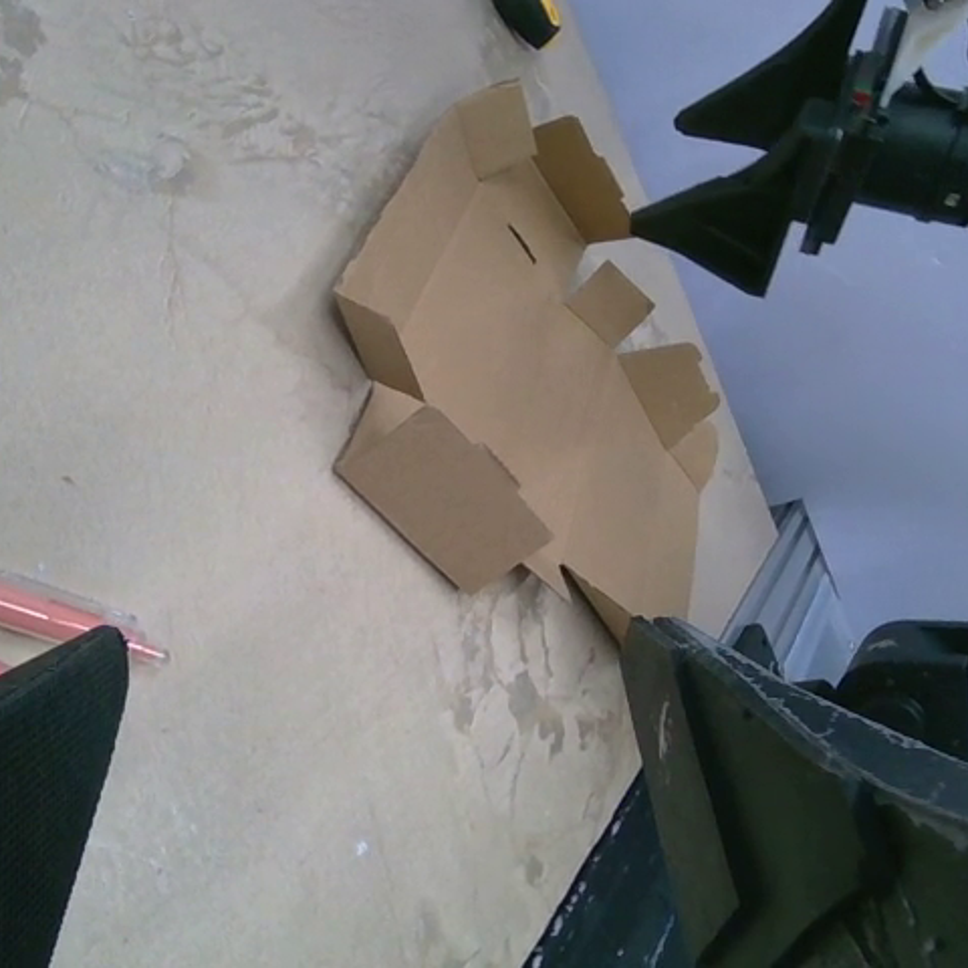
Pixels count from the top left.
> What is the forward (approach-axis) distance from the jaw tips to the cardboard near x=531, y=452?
250 mm
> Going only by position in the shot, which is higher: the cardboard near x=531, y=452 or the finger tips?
the cardboard near x=531, y=452
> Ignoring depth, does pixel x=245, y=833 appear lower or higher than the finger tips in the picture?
lower
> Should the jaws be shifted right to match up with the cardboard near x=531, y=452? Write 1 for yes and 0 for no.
1
